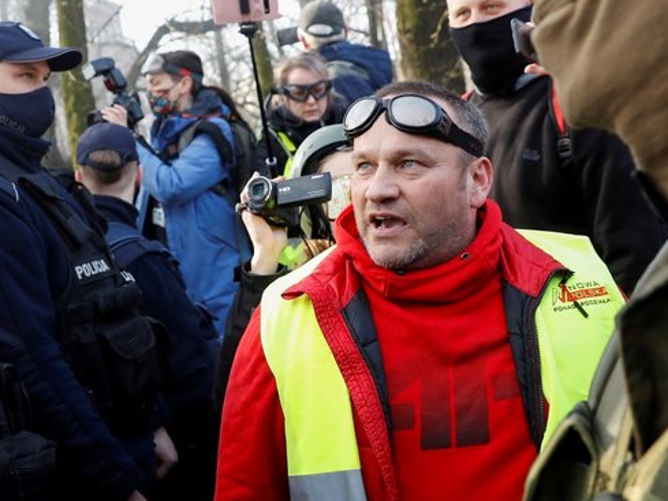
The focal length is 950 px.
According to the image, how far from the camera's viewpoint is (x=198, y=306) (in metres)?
4.54

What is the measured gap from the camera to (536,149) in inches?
138

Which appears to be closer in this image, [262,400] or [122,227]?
[262,400]

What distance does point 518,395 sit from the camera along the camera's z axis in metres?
2.43

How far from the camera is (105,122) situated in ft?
18.0

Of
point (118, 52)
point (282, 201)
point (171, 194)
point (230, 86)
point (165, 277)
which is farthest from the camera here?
point (118, 52)

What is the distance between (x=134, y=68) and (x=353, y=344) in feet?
46.9

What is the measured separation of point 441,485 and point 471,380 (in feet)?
0.89

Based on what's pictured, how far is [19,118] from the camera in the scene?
353 centimetres

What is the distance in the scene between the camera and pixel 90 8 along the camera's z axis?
3985cm

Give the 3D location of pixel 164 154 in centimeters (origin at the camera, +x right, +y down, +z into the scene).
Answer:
(-108, -61, 596)

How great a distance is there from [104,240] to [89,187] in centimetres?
125

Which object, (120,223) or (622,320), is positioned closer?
(622,320)

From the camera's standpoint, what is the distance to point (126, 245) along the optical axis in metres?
4.16

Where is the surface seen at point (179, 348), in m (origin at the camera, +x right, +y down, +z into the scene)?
(-0.66, 0.42, 4.00)

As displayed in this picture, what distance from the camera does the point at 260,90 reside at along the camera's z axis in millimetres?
5505

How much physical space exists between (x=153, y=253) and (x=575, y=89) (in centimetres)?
300

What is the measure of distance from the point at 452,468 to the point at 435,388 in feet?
0.66

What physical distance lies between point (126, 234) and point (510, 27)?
1892 millimetres

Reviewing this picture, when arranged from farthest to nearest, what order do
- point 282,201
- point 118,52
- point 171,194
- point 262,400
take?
point 118,52 > point 171,194 > point 282,201 > point 262,400

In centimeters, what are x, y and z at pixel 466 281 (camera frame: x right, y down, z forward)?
(35, 8, 254)

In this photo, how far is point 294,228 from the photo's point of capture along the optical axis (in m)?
3.55

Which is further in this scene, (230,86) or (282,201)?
(230,86)
